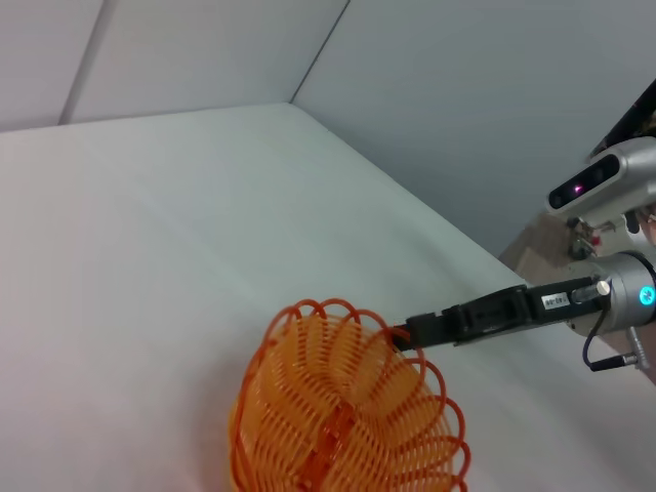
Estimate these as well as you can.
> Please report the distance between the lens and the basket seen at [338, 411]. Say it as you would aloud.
fifteen inches
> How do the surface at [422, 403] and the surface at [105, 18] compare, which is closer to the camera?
the surface at [422, 403]
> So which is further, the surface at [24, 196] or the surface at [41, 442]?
the surface at [24, 196]
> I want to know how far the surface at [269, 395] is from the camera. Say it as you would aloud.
fifteen inches
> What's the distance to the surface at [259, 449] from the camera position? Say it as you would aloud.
thirteen inches
